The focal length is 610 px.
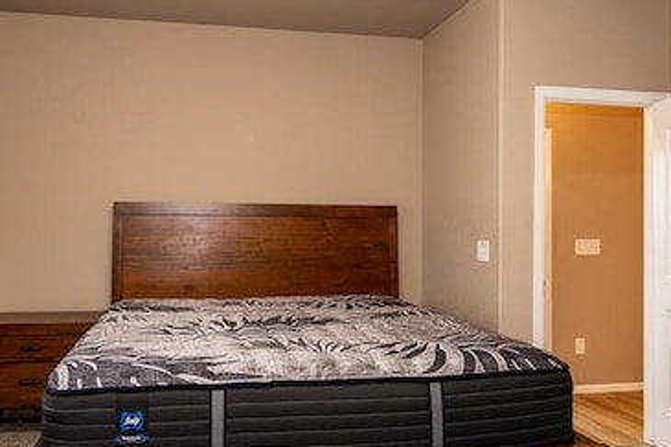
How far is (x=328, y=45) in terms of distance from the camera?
170 inches

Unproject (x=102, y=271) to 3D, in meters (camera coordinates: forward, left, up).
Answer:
(3.90, 1.52, -0.31)

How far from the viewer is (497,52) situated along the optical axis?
3.43 meters

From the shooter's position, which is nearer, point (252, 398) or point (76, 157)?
point (252, 398)

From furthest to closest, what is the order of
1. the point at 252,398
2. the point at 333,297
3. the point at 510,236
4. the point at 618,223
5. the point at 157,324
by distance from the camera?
the point at 618,223 > the point at 333,297 > the point at 510,236 > the point at 157,324 > the point at 252,398

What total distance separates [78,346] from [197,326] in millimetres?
614

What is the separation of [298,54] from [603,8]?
6.20 ft

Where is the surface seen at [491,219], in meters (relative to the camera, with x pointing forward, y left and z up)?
(3.44, -0.86, 0.02)

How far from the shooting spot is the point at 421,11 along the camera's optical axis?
3.96m

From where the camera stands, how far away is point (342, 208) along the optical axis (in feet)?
13.7

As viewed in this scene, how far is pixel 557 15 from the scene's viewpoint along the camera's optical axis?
11.4 feet

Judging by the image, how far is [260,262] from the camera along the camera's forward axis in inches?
157

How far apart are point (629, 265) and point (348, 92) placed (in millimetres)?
2576

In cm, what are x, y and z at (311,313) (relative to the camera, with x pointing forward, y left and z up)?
(325, 13, -48)

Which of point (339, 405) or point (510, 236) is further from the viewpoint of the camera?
point (510, 236)

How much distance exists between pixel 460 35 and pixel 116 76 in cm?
221

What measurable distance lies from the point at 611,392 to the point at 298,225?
278 cm

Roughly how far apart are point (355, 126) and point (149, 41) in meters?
1.49

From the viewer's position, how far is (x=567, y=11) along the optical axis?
3.50 m

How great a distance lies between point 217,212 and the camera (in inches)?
156

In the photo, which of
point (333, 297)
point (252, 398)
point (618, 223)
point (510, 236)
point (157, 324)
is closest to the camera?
point (252, 398)

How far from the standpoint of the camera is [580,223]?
189 inches

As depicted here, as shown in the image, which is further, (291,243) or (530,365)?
(291,243)
